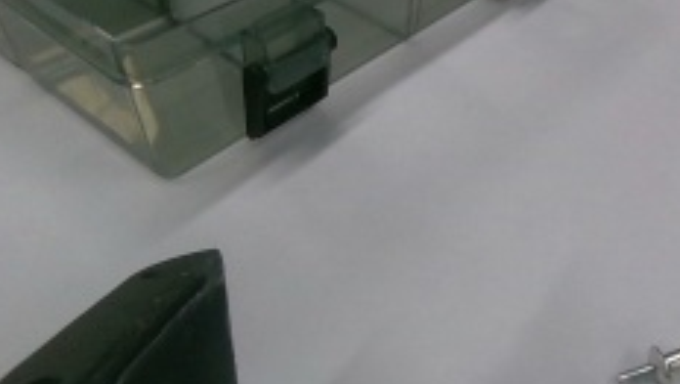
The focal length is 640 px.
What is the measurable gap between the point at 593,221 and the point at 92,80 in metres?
0.13

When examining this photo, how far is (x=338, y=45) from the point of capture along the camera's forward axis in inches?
7.42

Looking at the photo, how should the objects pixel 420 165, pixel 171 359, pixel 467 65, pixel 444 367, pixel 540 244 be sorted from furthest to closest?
pixel 467 65 → pixel 420 165 → pixel 540 244 → pixel 444 367 → pixel 171 359

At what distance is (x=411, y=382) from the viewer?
131mm

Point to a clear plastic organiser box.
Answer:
(174, 4)

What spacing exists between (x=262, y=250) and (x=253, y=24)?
5.3 cm

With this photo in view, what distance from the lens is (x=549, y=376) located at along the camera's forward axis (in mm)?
131

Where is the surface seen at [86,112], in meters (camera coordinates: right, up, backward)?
(-0.065, 0.020, -0.182)

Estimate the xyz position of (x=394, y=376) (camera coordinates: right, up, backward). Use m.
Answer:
(0.012, -0.039, -0.132)

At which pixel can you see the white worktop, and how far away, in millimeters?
[584,136], 185 millimeters

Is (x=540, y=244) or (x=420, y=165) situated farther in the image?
(x=420, y=165)

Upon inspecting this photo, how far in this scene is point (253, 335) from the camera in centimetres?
14.0

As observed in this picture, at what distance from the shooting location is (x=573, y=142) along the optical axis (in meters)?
0.18

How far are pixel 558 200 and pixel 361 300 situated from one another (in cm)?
6.2

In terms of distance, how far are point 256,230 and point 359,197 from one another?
2.7 centimetres

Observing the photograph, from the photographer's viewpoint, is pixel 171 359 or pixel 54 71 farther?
pixel 54 71

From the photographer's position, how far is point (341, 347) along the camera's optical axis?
138 millimetres

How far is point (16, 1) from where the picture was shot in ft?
0.53

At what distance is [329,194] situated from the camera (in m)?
0.17
